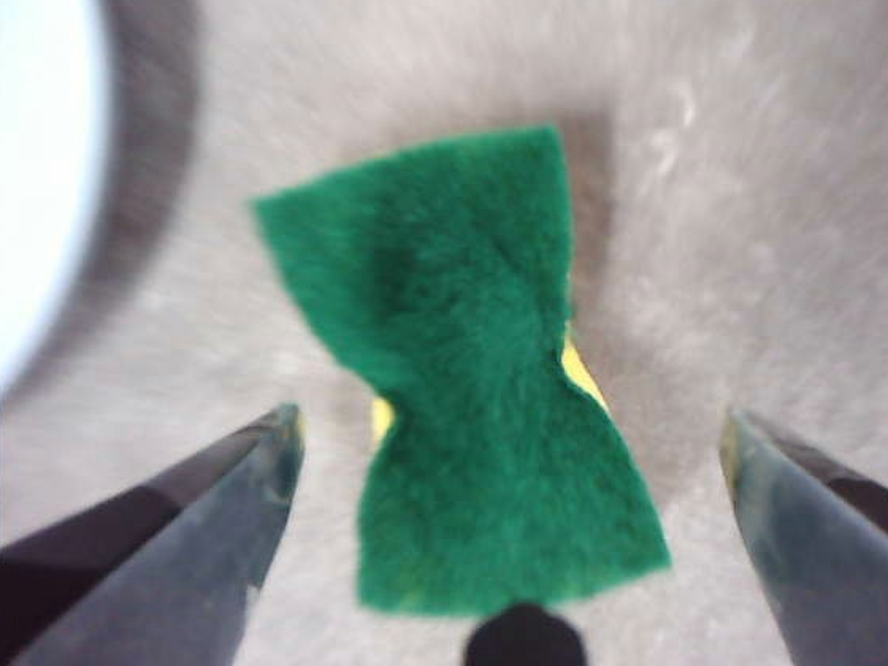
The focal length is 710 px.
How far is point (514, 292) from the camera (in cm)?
15.1
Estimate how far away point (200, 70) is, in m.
0.188
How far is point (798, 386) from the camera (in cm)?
17.9
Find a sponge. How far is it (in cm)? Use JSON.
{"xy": [471, 382], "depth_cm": 15.1}
